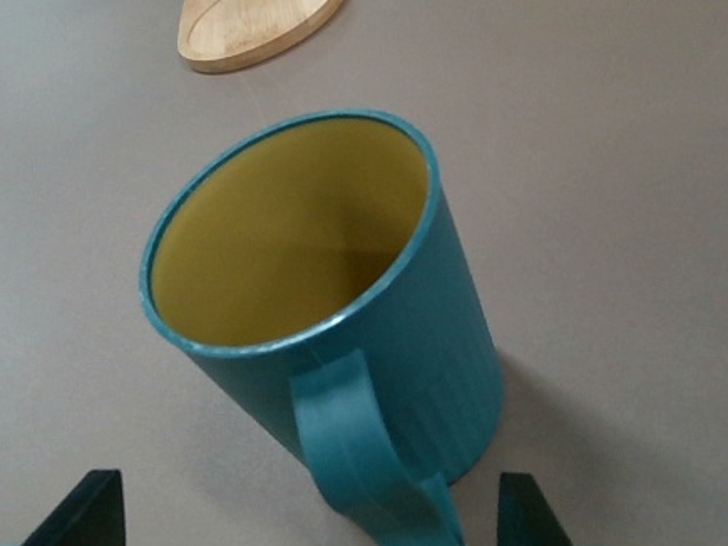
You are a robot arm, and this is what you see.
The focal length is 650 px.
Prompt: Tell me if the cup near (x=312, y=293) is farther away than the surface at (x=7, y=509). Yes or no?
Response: No

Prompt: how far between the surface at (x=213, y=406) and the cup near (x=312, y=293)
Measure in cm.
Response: My estimate is 7.0 centimetres.

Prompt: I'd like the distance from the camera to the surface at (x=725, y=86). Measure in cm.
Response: 27.5 centimetres or so.

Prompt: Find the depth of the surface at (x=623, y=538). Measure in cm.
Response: It's 17.7 centimetres away.

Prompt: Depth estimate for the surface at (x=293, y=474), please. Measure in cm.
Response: Close to 22.6 centimetres.

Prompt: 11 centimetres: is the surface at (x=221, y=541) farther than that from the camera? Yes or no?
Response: Yes

